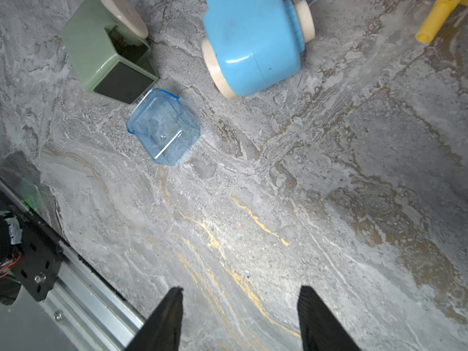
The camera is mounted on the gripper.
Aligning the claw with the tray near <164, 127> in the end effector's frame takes 0.09 m left and 0.02 m up.
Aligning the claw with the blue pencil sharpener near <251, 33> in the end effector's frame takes 0.00 m right and 0.10 m up.
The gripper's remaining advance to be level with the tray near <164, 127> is 0.17 m.
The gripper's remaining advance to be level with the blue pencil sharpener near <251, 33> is 0.12 m.
